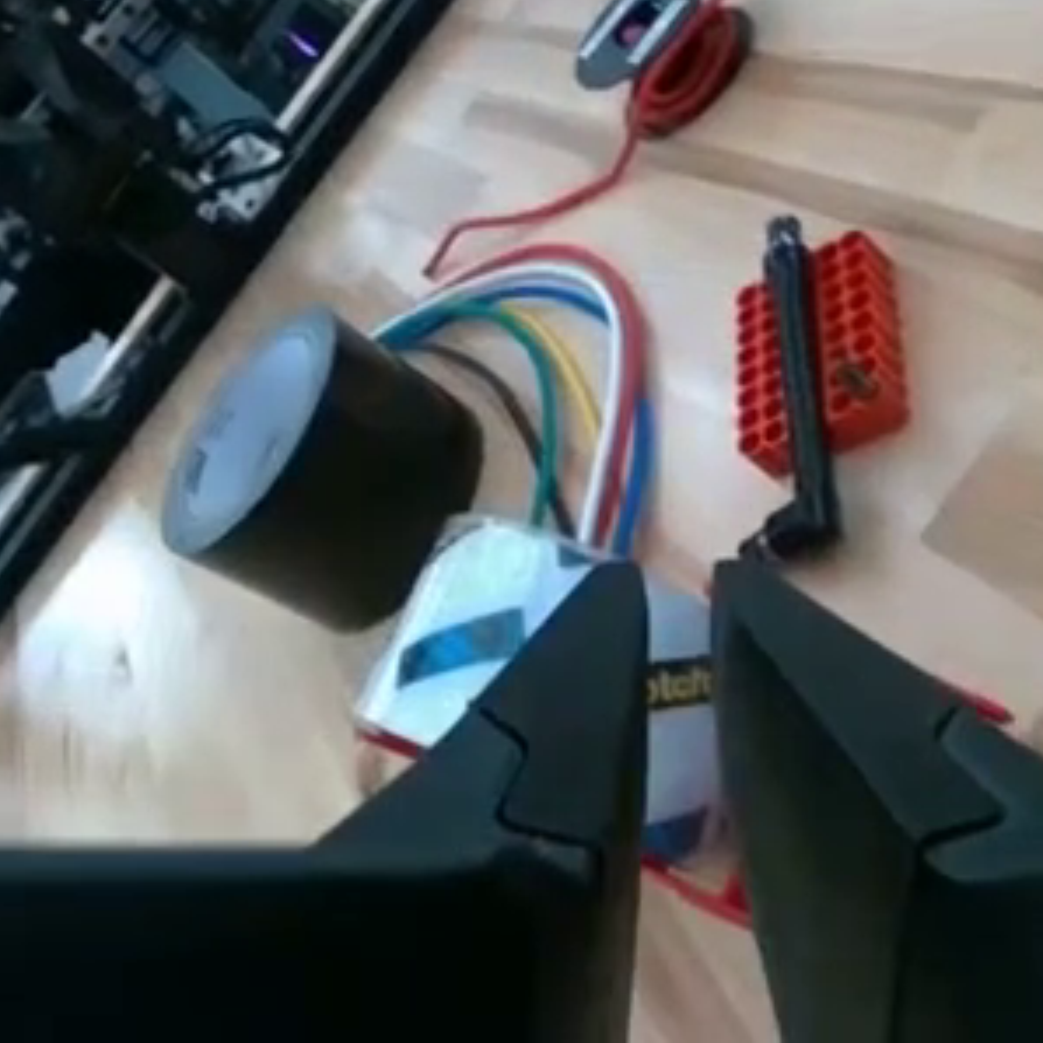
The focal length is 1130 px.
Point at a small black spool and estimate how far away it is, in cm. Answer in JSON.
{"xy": [330, 467], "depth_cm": 38.4}
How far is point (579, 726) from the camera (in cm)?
7.0
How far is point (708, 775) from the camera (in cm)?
22.7
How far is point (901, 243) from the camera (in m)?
0.33
